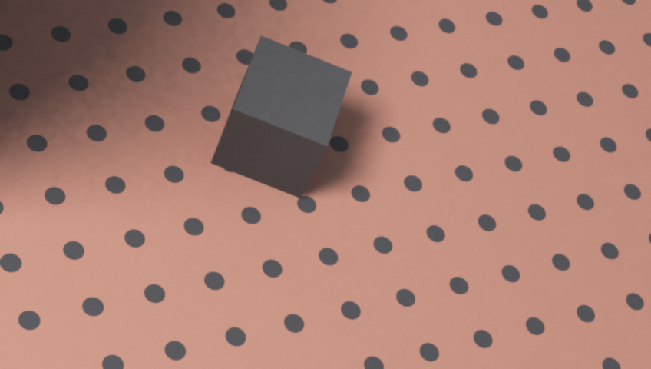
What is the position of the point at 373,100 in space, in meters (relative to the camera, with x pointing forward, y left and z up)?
(0.927, -0.026, 0.046)

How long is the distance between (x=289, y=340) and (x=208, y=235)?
0.07 m

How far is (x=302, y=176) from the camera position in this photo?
2.832ft

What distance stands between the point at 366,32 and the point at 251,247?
0.535ft

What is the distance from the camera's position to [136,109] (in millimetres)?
880

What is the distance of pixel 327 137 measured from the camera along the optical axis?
33.13 inches

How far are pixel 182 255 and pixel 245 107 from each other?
0.08 metres

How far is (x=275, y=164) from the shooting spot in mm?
862

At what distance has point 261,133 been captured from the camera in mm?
844

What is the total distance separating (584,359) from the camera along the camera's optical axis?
34.47 inches

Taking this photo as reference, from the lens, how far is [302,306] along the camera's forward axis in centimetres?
84.5

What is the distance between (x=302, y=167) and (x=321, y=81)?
45 millimetres

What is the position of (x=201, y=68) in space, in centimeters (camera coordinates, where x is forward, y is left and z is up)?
(90.6, 6.6, 6.2)

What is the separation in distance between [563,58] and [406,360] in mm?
233

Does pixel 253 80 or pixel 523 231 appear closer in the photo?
pixel 253 80

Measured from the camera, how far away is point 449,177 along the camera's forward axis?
35.97 inches

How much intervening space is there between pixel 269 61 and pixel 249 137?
4.0 cm

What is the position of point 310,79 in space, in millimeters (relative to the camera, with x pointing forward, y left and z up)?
(858, 8, 53)

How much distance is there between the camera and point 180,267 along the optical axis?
83.7 cm

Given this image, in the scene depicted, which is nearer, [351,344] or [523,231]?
[351,344]
